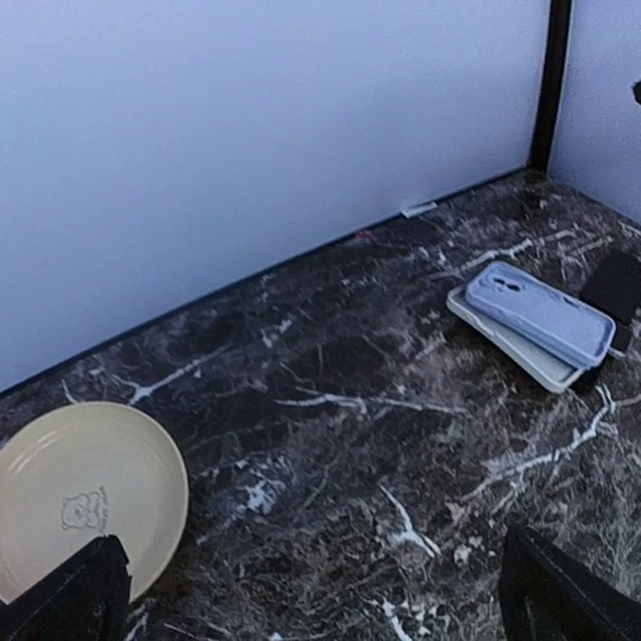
in the picture, is the pale blue case located at (x=557, y=321) down or up relative to the round cream plate located at (x=91, y=470)? -> Up
To bring the pale blue case located at (x=557, y=321) to the round cream plate located at (x=91, y=470), should the robot move it toward the left or the right side of the image? -> Left
